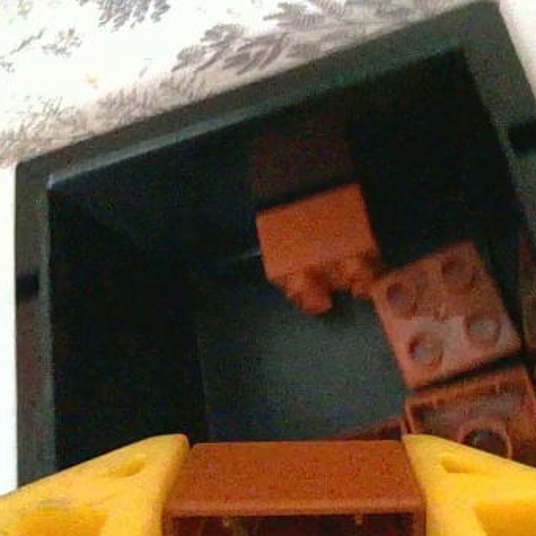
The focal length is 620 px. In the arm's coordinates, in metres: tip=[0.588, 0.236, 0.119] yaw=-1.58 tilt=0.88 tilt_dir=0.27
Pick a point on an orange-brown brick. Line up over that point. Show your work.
Orange-brown brick: at (294, 478)
Where the gripper would land: (293, 467)
Offset right in the picture ≈ 0.005 m
Offset up in the picture ≈ -0.002 m
Picture right, in the arm's axes = (cos(yaw), sin(yaw)) = (cos(-1.58), sin(-1.58)) = (-0.009, -1.000)
Picture up, in the arm's axes = (-sin(yaw), cos(yaw)) = (1.000, -0.009)
Move = offset right × picture right + offset up × picture up = 0.005 × (-0.009, -1.000) + (-0.002) × (1.000, -0.009) = (-0.002, -0.005) m
New position = tip + move = (0.588, 0.236) + (-0.002, -0.005) = (0.586, 0.231) m
Distance to move = √((-0.002)² + (-0.005)²) = 0.005 m
Lined up to begin with (within 0.02 m)? 0.005 < 0.02, so yes
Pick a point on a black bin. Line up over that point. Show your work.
Black bin: at (117, 329)
Where the gripper would land: (293, 467)
Offset right in the picture ≈ -0.059 m
Offset up in the picture ≈ 0.036 m
Picture right, in the arm's axes = (cos(yaw), sin(yaw)) = (cos(-1.58), sin(-1.58)) = (-0.009, -1.000)
Picture up, in the arm's axes = (-sin(yaw), cos(yaw)) = (1.000, -0.009)
Move = offset right × picture right + offset up × picture up = -0.059 × (-0.009, -1.000) + 0.036 × (1.000, -0.009) = (0.037, 0.059) m
New position = tip + move = (0.588, 0.236) + (0.037, 0.059) = (0.625, 0.295) m
Distance to move = √(0.037² + 0.059²) = 0.070 m
Lined up to begin with (within 0.02 m)? 0.070 ≥ 0.02, so no
